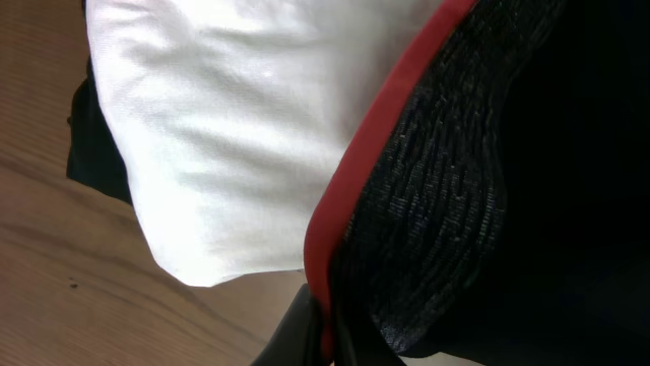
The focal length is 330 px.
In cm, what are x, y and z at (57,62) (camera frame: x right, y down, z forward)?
(-21.3, -9.5, 25.7)

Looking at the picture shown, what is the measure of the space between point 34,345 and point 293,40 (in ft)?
1.406

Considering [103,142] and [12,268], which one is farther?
[12,268]

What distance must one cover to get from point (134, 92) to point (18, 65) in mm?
228

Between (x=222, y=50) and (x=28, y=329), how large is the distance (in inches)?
15.66

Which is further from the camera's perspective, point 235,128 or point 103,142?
point 103,142

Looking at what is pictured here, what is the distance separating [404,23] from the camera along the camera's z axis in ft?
0.447

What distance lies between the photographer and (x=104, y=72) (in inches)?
5.32

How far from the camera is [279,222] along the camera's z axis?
0.482 ft

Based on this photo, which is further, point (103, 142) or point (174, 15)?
point (103, 142)

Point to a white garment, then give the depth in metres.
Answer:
(224,132), 0.136 metres

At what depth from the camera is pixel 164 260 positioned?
16.6cm

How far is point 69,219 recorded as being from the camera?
291 millimetres

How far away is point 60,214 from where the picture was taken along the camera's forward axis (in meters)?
0.293

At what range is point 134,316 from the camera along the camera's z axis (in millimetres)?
296

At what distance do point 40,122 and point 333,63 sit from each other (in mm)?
283

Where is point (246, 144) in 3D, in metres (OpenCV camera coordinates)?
(-0.034, -0.016, 0.138)

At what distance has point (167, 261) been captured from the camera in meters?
0.164
